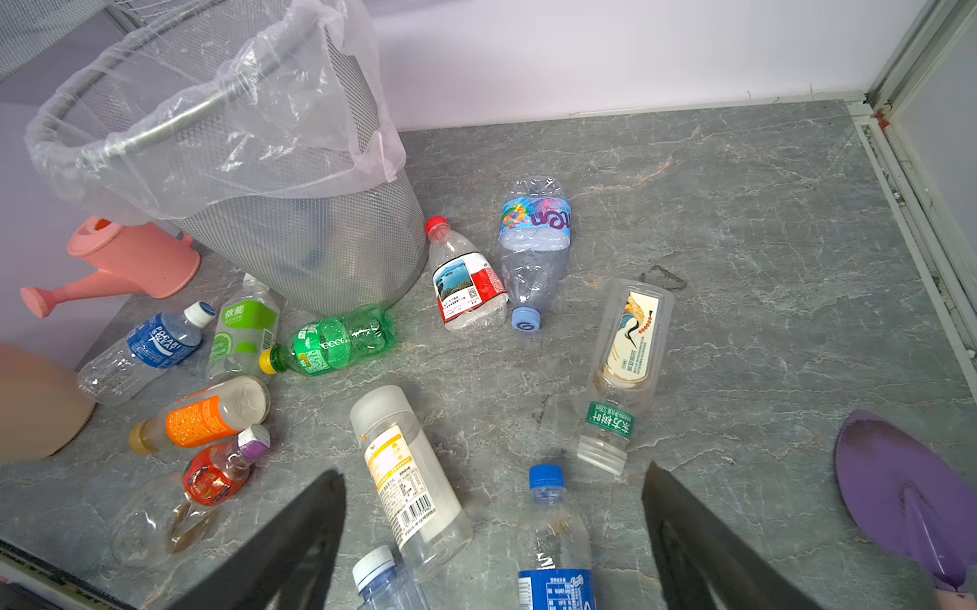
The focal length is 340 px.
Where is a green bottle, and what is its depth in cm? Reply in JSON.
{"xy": [331, 344], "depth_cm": 39.1}
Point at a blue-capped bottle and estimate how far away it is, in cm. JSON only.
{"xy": [551, 539], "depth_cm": 26.3}
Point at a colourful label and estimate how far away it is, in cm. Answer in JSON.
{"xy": [551, 589], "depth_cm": 23.8}
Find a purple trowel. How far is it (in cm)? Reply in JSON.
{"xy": [883, 475], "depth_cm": 26.5}
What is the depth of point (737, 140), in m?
0.48
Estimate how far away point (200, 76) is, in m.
0.39
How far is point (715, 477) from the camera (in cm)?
29.5
